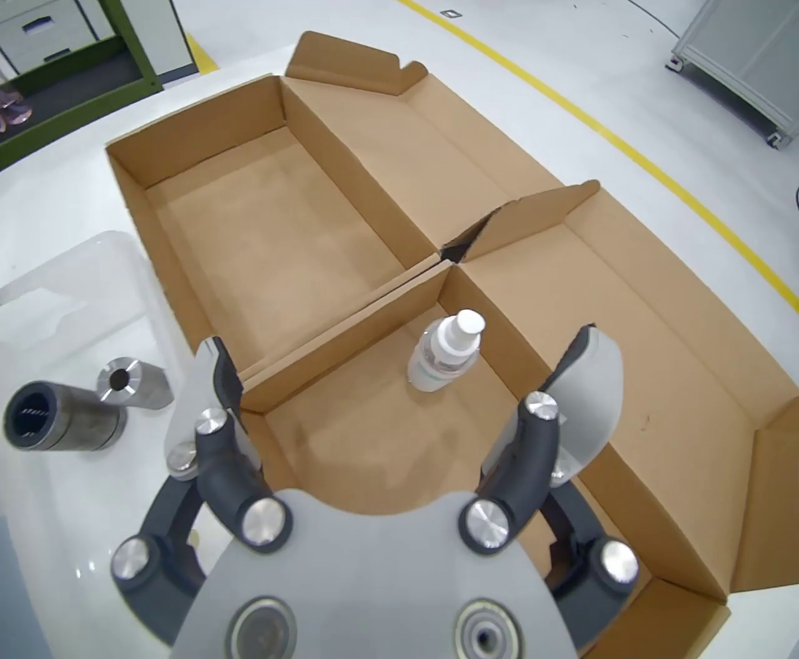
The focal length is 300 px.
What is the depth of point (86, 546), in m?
0.23
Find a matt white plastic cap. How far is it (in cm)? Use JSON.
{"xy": [467, 326], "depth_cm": 15.8}
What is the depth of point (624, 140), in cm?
142.1
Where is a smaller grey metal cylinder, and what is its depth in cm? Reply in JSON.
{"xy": [126, 380], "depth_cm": 23.8}
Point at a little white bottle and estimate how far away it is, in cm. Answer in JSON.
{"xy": [447, 349], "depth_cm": 17.9}
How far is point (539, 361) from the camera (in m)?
0.23
